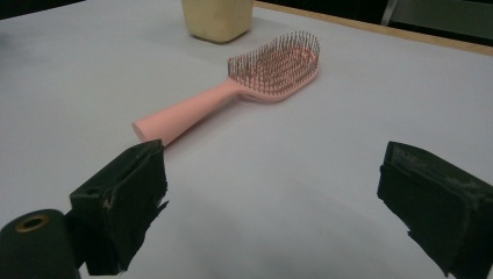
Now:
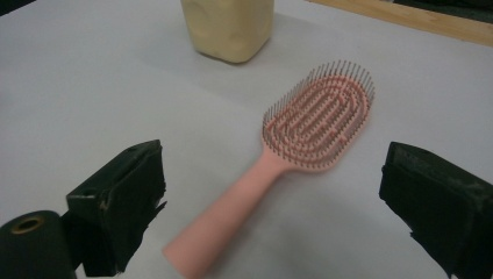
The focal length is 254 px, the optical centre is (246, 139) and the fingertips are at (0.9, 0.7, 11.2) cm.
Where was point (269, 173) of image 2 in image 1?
[226, 92]
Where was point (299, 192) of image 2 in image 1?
[251, 113]
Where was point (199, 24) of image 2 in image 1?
[191, 9]
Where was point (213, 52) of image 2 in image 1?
[202, 33]
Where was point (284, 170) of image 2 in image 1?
[239, 90]
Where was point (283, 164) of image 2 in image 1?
[239, 87]
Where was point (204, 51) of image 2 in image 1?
[195, 34]
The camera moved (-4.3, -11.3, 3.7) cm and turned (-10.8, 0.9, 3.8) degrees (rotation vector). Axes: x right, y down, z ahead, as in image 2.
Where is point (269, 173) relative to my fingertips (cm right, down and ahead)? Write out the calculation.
Same point in image 1: (226, 92)
Lens distortion: small
With the camera's turn undone = (226, 92) rotated by (10.8, -0.9, -3.8) degrees = (216, 42)
Disparity in y = 42 − 173 = -131 px
Pixels from centre = 42 − 139 = -97 px
Depth = (focal length × move down − pixels from centre × move ahead) / disparity = (254 × (-11.3) − (-97) × 3.7) / (-131) = (-2870.2 − (-358.9)) / (-131) = -2511.3 / (-131) = 19.2 cm
Right of the camera = (x − centre x) × depth / focal length = (269 − 246) × 19.2 / 254 = 1.7 cm
Down from the camera = (y − centre y) × depth / focal length = (173 − 139) × 19.2 / 254 = 2.6 cm
Offset = (right, down, depth) − fingertips = (1.7, 2.6, 19.2) − (0.9, 0.7, 11.2) = (0.8, 1.9, 8.0) cm
Would the fingertips close on that exact spot? no
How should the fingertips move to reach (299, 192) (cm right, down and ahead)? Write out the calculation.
Same point in image 1: (251, 113)
Lens distortion: small
With the camera's turn undone = (251, 113) rotated by (10.8, -0.9, -3.8) degrees = (244, 63)
Disparity in y = 63 − 192 = -129 px
Pixels from centre = 63 − 139 = -76 px
Depth = (focal length × move down − pixels from centre × move ahead) / disparity = (254 × (-11.3) − (-76) × 3.7) / (-129) = (-2870.2 − (-281.2)) / (-129) = -2589 / (-129) = 20.1 cm
Right of the camera = (x − centre x) × depth / focal length = (299 − 246) × 20.1 / 254 = 4.2 cm
Down from the camera = (y − centre y) × depth / focal length = (192 − 139) × 20.1 / 254 = 4.2 cm
Offset = (right, down, depth) − fingertips = (4.2, 4.2, 20.1) − (0.9, 0.7, 11.2) = (3.3, 3.5, 8.9) cm
Would the fingertips close on that exact spot? no
